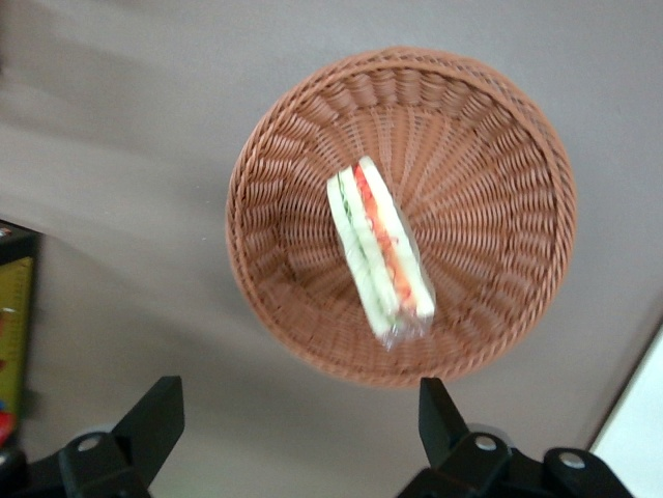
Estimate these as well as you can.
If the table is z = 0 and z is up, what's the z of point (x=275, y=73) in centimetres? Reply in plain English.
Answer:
It's 0.0 cm up.
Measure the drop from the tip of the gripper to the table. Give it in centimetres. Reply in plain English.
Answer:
The drop is 24.8 cm.
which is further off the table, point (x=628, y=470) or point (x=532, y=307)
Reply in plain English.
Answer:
It's point (x=532, y=307).
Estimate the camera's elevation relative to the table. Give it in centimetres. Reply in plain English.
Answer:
The camera is at 39.0 cm.
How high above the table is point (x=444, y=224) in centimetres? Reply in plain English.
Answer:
It's 1.8 cm up.
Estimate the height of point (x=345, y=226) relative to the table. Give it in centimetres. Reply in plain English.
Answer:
It's 6.9 cm up.
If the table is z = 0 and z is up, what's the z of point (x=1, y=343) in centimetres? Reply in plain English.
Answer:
It's 4.4 cm up.
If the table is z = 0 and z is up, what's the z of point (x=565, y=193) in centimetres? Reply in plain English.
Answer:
Its height is 5.8 cm.
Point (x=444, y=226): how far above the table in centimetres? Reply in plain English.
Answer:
It's 1.8 cm up.
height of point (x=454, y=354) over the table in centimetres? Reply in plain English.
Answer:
It's 4.4 cm up.
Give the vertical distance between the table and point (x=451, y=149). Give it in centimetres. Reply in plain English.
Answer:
It's 1.6 cm up.
